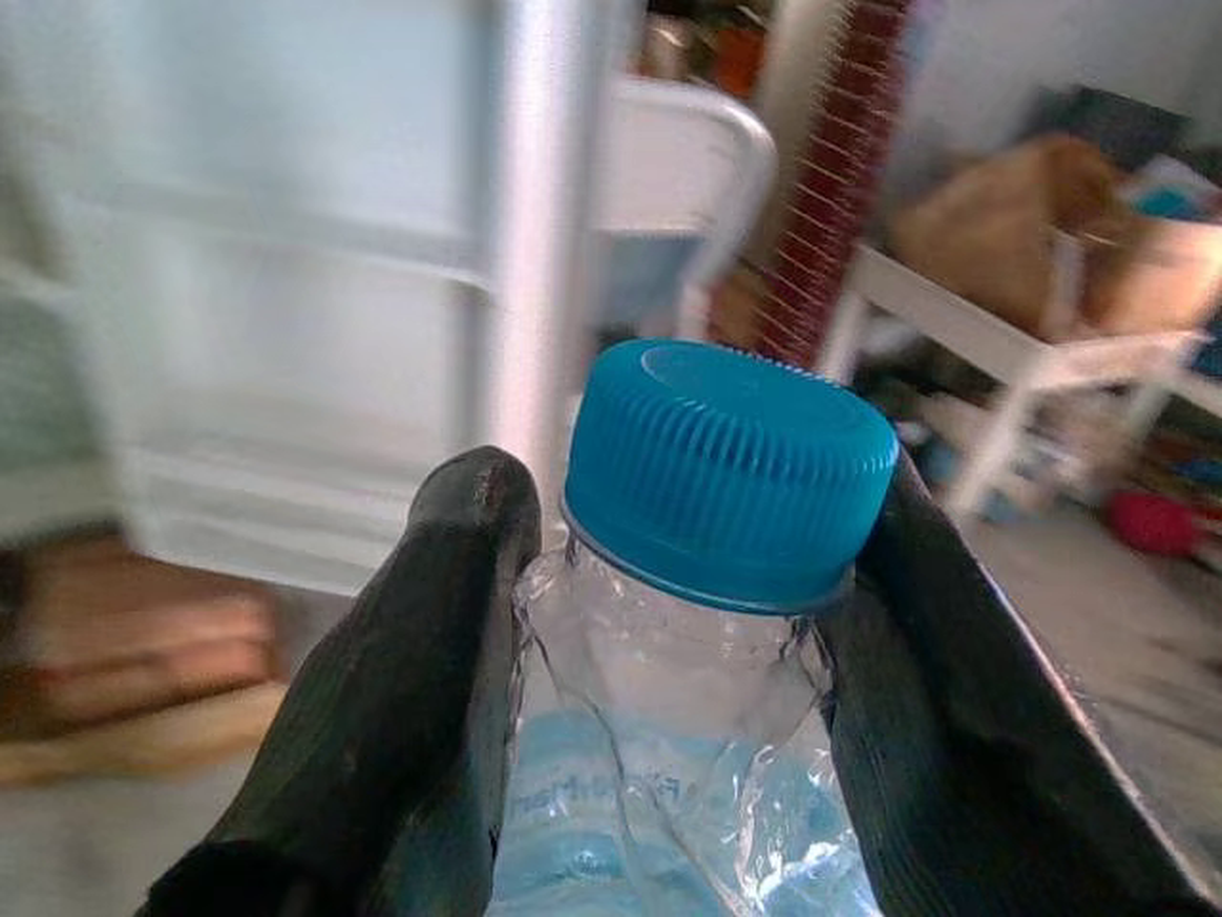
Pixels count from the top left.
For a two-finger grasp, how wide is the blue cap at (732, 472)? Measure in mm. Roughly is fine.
29

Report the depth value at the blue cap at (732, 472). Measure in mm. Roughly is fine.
65

